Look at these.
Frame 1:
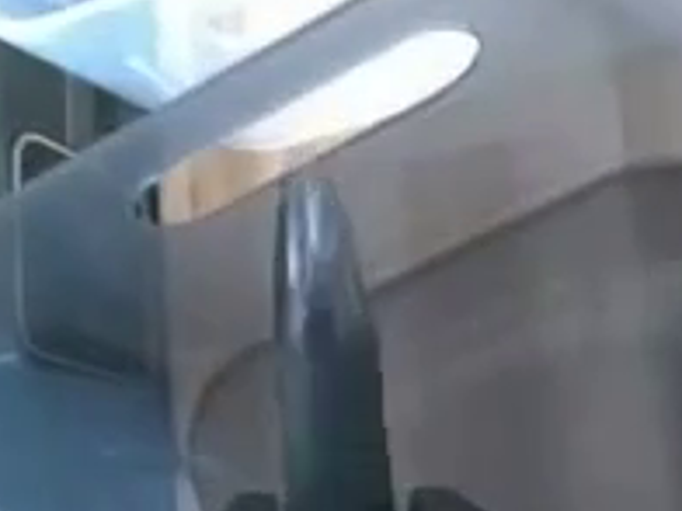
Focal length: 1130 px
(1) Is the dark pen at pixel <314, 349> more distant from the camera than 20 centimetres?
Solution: No
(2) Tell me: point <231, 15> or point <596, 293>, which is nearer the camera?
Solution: point <596, 293>
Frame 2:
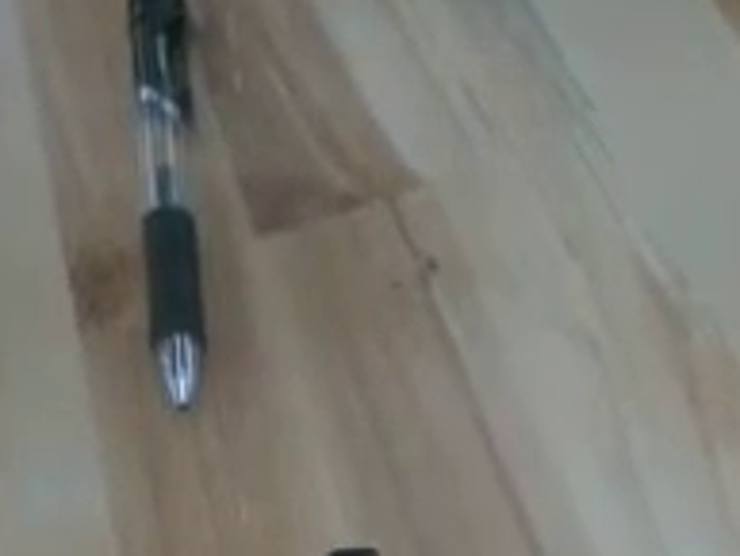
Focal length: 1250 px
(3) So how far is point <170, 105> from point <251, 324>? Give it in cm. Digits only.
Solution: 7.7
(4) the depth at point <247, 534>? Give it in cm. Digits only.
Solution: 24.9
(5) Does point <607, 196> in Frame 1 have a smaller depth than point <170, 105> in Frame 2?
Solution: Yes
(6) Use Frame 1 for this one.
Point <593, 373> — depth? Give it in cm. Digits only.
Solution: 20.7
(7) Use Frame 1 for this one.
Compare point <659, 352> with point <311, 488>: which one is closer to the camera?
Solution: point <311, 488>
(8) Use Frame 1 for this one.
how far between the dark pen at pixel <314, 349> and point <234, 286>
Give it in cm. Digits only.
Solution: 13.1
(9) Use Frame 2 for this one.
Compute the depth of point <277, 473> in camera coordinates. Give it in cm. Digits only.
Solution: 25.7
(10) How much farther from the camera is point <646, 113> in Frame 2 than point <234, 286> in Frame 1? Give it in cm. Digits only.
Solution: 7.7
